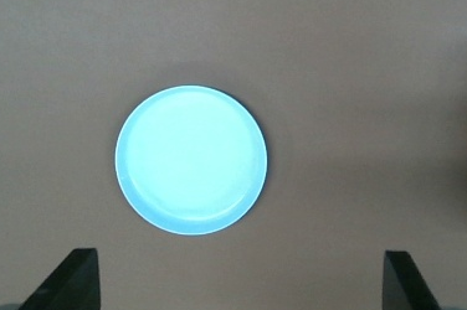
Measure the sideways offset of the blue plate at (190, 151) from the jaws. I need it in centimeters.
left 9.1
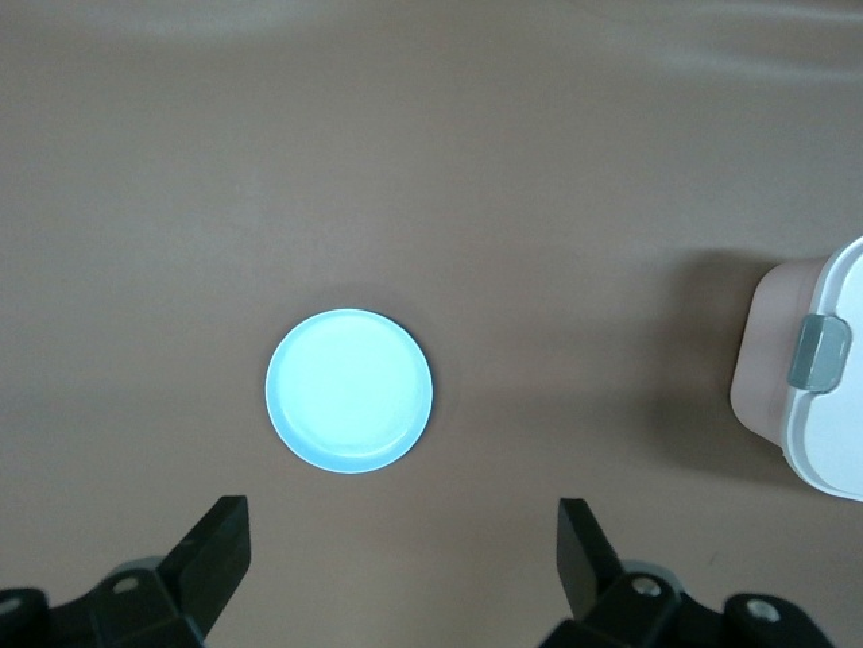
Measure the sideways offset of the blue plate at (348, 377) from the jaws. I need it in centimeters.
left 9.0
